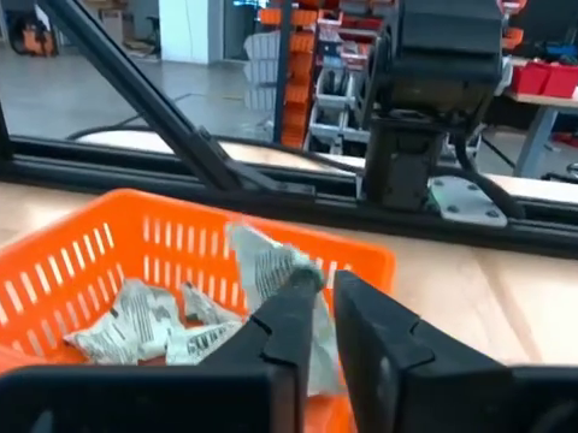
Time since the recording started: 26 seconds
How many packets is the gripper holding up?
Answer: The gripper is holding up one packet.
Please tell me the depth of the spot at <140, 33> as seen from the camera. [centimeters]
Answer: 487.7
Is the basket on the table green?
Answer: No, it's orange.
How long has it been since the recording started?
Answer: It has been 26 seconds since the recording started.
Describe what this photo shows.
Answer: A black gripper holds a crumpled white packet with dark printing over an orange plastic basket on a light wooden table. More packets lie in the basket, and a black metal frame with a black robot part mounted on it stands behind. The background is a workshop with a grey floor, orange bins and red boxes on a bench.
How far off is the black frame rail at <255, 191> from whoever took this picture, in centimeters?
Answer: 31.0
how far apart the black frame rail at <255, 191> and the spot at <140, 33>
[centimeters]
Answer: 542.6
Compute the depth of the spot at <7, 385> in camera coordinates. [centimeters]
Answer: 3.5
